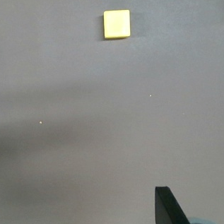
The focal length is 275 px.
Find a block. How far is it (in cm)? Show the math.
Location: (117, 25)
Edge pixels: (116, 10), (117, 39)
Size in pixels = sqrt((117 - 116)^2 + (39 - 10)^2) = 29 px
True size ≈ 5.3 cm
Depth = focal length * true size / size in pixels = 275 * 5.3 / 29 = 50.3 cm
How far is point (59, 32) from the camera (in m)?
0.565
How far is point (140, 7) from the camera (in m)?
0.552
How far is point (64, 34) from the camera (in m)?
0.565
